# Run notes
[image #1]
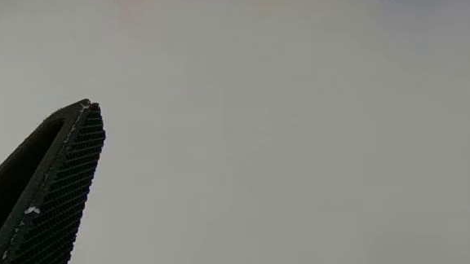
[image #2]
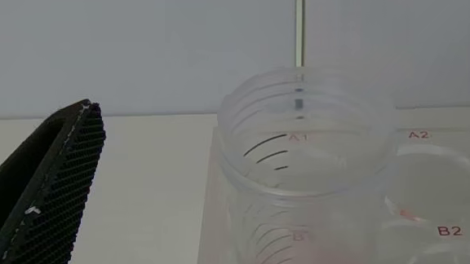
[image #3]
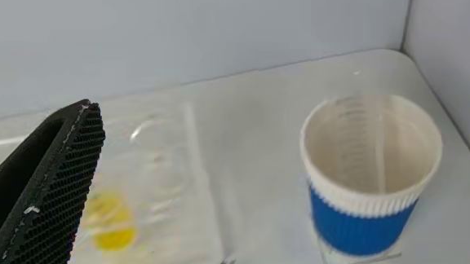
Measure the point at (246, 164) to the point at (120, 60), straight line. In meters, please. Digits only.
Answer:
0.14
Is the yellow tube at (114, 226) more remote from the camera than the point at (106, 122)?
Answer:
no
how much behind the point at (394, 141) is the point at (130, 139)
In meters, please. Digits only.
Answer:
0.11
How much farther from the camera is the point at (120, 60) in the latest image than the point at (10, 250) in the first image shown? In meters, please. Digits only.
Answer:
0.35
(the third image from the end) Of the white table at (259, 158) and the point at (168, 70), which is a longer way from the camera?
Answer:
point at (168, 70)
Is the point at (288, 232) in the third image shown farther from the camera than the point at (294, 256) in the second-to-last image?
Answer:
yes
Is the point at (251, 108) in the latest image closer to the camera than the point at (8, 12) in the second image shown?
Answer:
no
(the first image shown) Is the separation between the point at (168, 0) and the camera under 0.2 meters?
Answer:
no
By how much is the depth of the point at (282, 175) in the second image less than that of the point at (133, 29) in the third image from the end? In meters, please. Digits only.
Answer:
0.23
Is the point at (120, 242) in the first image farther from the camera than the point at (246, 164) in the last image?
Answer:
no
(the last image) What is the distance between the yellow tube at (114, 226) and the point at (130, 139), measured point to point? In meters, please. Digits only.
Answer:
0.12
